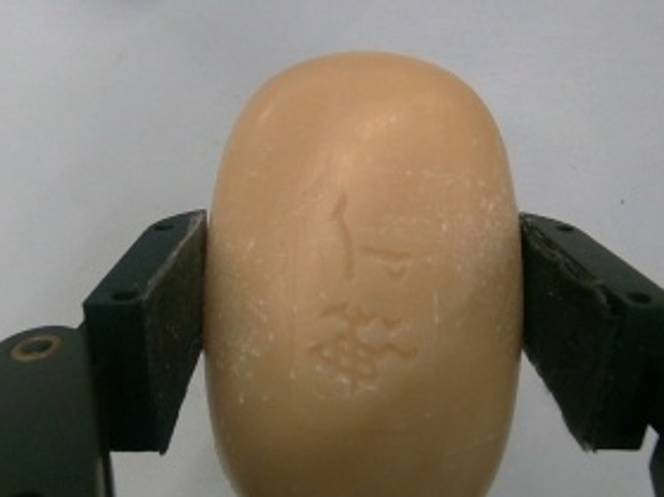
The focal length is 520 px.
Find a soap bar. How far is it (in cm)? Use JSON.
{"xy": [362, 303], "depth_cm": 7.8}
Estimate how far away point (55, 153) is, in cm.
19.3
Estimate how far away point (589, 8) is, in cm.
19.4
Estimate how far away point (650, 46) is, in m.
0.19
